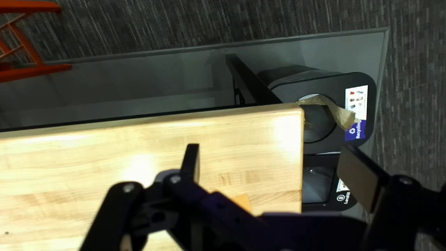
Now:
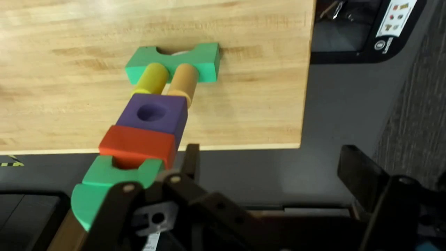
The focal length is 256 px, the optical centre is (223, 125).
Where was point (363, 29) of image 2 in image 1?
[326, 180]
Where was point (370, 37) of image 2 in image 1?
[332, 189]
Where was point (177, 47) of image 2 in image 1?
out of view
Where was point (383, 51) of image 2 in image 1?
[344, 202]
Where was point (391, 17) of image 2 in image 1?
hidden
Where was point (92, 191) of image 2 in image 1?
out of view
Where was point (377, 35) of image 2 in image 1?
[337, 190]
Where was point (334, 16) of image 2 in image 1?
hidden
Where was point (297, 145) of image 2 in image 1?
out of view
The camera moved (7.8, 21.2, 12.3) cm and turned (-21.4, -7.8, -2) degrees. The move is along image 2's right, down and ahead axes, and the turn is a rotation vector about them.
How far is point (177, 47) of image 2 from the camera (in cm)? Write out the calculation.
Match in image 1: out of view, so can't triangulate
Depth by eye ≈ 48.2 cm
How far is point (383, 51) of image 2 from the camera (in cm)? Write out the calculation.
Match in image 1: (344, 202)
Lens distortion: small
Corrected for the turn = (344, 202) rotated by (21.4, 7.8, 2) degrees = (382, 111)
Shift in y = 111 - 51 = 60 px
Pixels from centre = 111 - 125 = -14 px
Depth = (focal length * move down - pixels from centre * move ahead) / shift = (256 * 21.2 - (-14) * 12.3) / 60 = (5427.2 - (-172.2)) / 60 = 5599.4 / 60 = 93.3 cm
